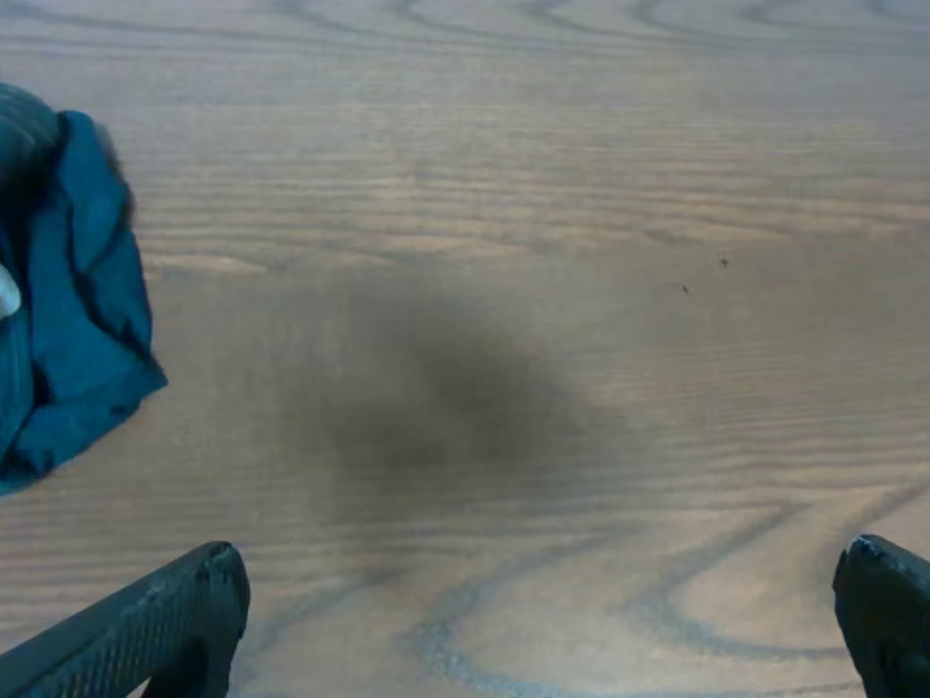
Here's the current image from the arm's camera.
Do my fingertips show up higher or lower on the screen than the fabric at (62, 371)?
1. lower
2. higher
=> 1
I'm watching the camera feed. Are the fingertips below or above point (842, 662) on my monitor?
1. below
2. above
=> 2
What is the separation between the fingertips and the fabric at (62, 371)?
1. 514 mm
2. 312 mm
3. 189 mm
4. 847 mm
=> 2
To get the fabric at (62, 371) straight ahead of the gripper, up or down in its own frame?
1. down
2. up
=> 1
